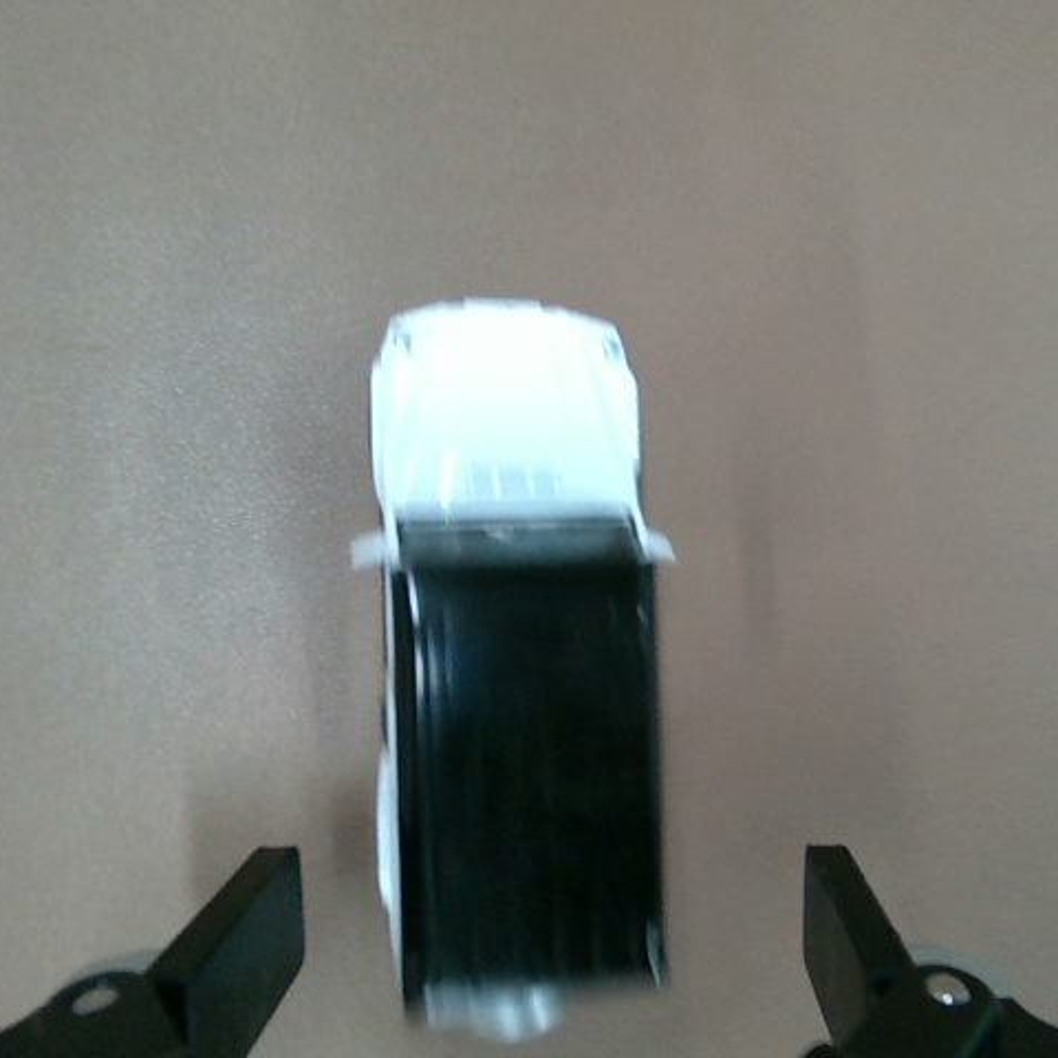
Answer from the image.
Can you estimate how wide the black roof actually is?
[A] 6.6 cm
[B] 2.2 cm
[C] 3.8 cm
C
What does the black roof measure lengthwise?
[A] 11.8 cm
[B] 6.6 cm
B
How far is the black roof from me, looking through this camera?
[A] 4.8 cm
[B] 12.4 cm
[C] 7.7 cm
B
